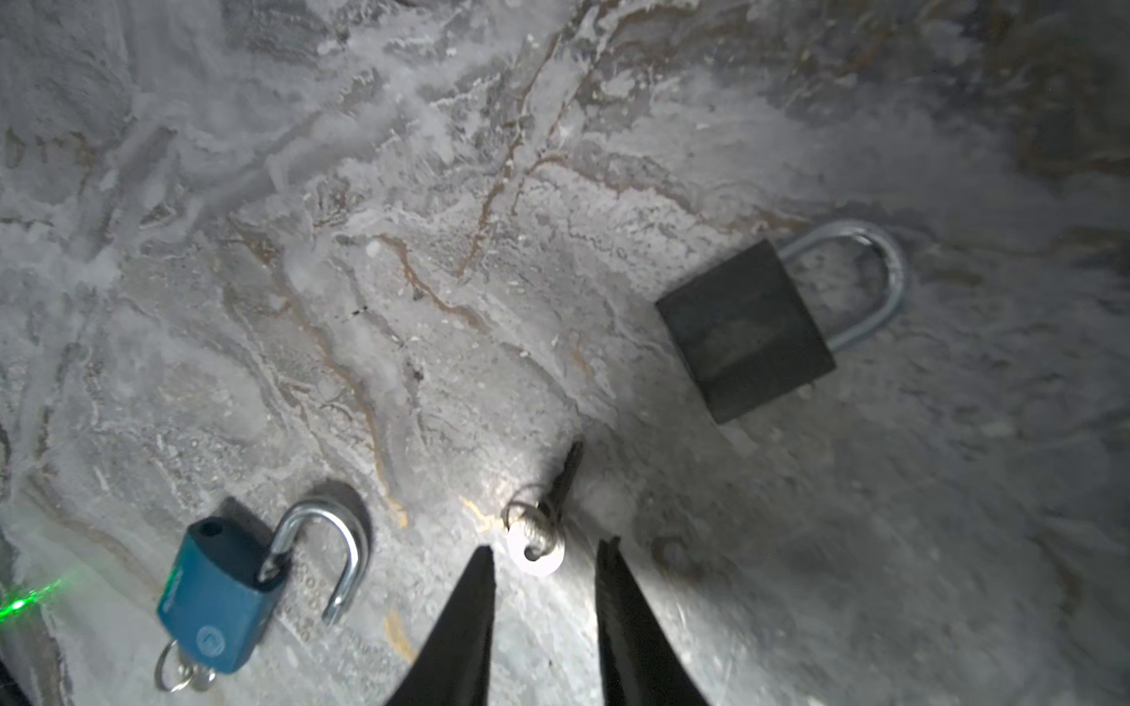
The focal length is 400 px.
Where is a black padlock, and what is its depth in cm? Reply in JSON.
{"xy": [755, 349], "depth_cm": 9.0}
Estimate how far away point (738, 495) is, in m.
0.10
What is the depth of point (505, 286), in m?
0.12
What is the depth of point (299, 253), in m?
0.13
